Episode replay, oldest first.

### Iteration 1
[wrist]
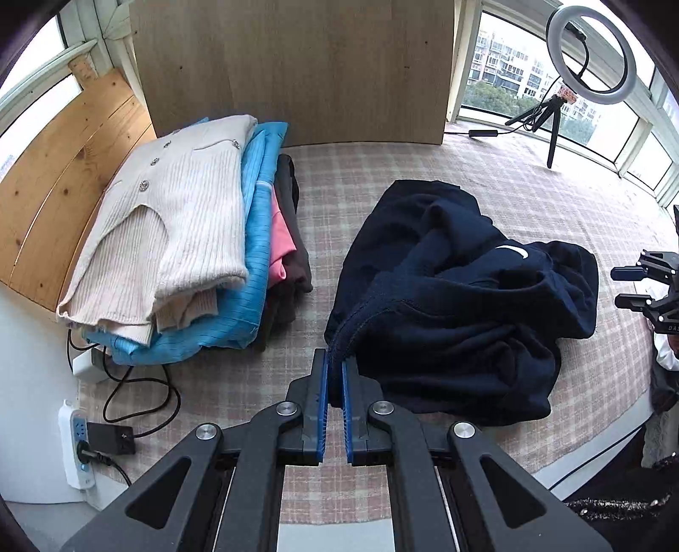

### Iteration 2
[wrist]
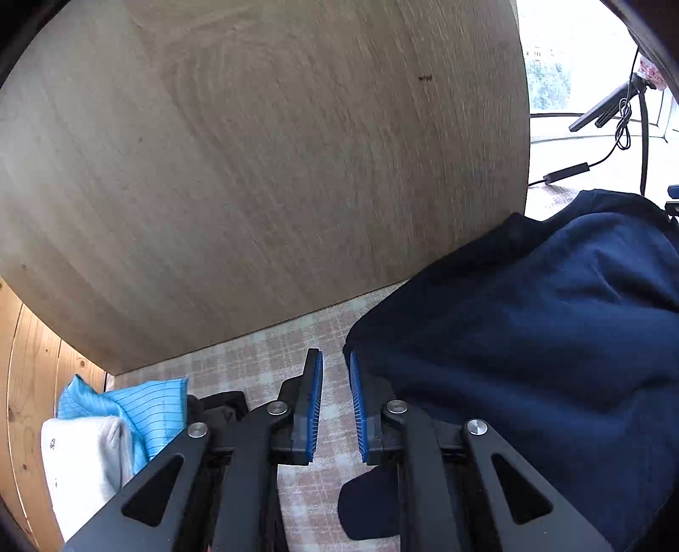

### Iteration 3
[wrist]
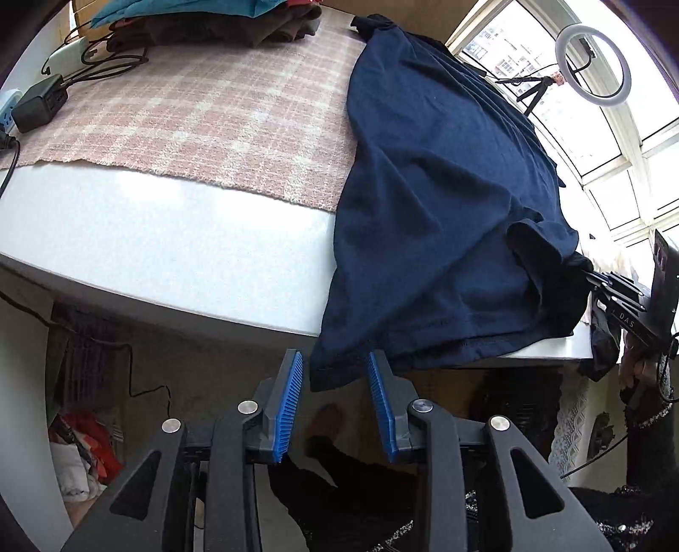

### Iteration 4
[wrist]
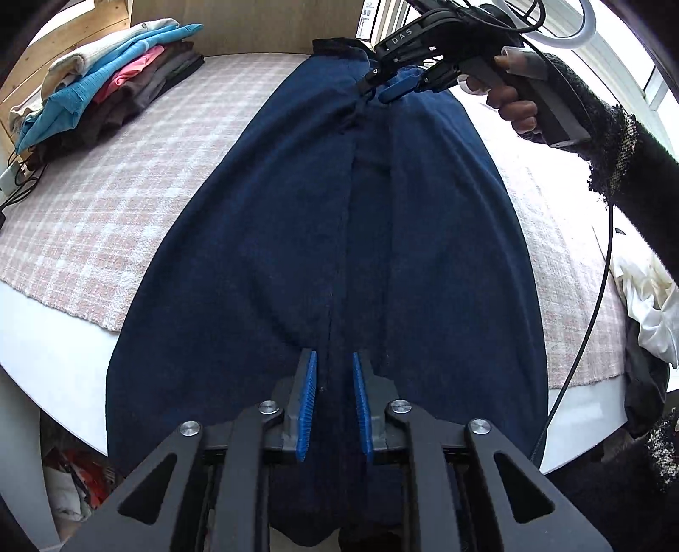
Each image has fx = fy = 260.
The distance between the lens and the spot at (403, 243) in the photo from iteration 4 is 166 millimetres.
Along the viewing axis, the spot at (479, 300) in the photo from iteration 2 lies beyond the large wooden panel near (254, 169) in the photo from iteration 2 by 51 millimetres.
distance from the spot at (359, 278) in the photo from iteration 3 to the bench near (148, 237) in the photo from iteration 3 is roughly 131 millimetres
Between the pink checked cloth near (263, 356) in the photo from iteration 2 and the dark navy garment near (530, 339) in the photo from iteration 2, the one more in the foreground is the dark navy garment.
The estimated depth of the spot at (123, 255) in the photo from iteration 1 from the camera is 196 millimetres.
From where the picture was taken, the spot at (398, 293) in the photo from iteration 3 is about 157 millimetres away.
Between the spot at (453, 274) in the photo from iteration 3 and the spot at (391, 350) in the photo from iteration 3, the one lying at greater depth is the spot at (453, 274) in the photo from iteration 3.
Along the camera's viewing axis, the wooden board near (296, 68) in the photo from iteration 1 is 325 millimetres out.
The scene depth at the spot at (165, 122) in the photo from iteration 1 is 357 millimetres.
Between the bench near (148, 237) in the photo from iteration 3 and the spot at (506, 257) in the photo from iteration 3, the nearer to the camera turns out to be the bench near (148, 237) in the photo from iteration 3.
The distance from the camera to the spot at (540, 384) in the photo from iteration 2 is 138 millimetres.
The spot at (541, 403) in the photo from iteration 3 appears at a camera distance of 638 millimetres.
